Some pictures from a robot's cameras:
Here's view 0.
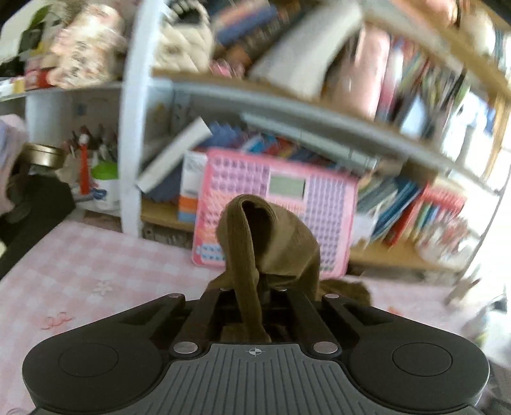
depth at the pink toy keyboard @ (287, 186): 449 mm
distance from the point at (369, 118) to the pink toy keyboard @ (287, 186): 206 mm
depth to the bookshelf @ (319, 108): 371 mm
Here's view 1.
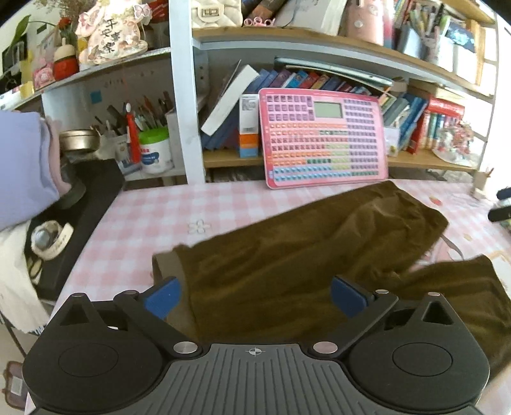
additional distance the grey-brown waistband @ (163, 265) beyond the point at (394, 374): 227 mm
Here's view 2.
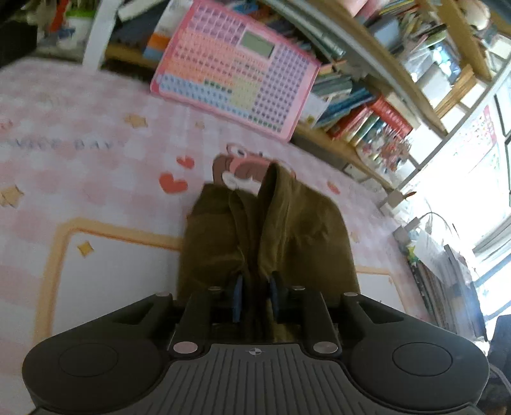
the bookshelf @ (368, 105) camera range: 587 mm
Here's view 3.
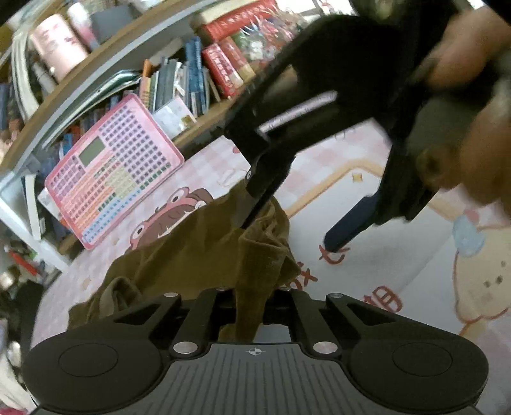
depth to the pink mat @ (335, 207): 224 mm
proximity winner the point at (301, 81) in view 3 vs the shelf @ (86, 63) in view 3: The point at (301, 81) in view 3
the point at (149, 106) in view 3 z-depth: 472 mm
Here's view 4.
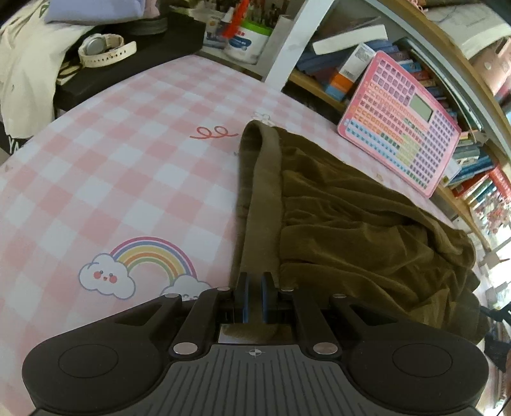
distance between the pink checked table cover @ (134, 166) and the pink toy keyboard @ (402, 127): 500 mm
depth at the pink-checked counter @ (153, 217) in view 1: 414 mm
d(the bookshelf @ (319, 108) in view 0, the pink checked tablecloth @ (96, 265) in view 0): 463 mm
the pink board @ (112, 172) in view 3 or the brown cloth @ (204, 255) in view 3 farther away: The pink board
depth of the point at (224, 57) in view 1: 584 mm
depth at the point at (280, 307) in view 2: 98 mm
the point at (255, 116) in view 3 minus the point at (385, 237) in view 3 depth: -82 mm
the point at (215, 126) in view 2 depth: 386 mm
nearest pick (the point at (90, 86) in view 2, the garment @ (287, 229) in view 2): The garment @ (287, 229) in view 2
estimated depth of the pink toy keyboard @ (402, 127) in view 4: 415 mm
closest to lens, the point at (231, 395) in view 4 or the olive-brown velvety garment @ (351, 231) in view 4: The point at (231, 395) in view 4
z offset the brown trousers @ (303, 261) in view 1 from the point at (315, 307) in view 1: 50 mm
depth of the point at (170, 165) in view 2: 267 mm
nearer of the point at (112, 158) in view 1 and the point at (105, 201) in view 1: The point at (105, 201) in view 1
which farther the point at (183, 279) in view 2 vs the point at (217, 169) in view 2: The point at (217, 169) in view 2
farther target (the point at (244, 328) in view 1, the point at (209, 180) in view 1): The point at (209, 180) in view 1
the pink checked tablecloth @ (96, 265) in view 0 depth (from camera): 331 mm
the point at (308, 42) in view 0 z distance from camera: 306 mm
